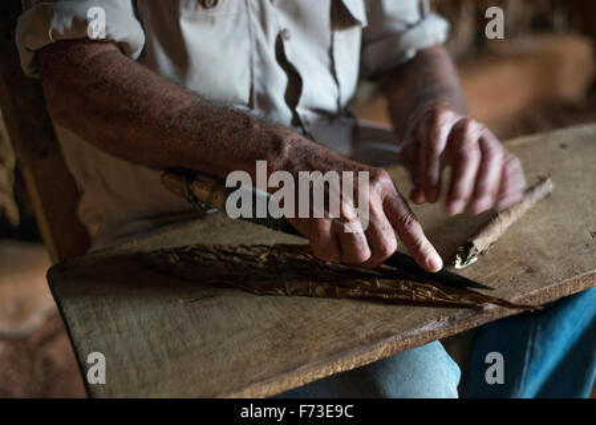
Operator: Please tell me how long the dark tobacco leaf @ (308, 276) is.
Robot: 35.2 centimetres
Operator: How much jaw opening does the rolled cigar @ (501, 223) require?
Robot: 1.5 centimetres
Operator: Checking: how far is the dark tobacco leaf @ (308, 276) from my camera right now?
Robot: 78.2 centimetres
